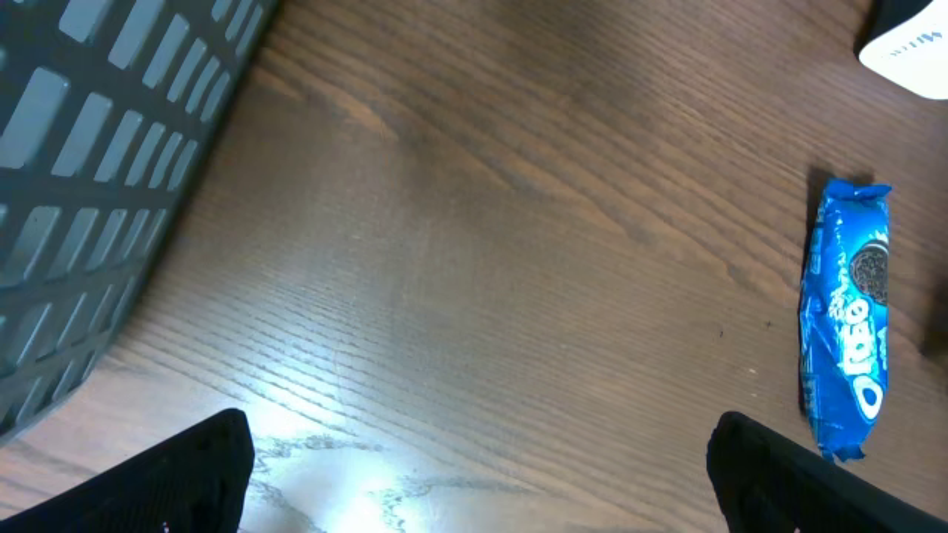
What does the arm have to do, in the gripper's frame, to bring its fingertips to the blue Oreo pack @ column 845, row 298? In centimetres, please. right by 25.5 centimetres, down by 9.2 centimetres, forward by 21.7 centimetres
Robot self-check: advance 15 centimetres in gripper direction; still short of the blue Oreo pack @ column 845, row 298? yes
